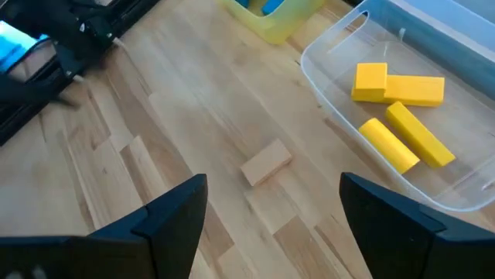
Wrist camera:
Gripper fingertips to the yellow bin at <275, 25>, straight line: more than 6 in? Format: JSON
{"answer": true}

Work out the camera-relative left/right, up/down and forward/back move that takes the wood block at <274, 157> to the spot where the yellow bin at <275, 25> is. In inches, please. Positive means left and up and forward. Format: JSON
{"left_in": -0.2, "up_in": 6.8, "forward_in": 1.0}

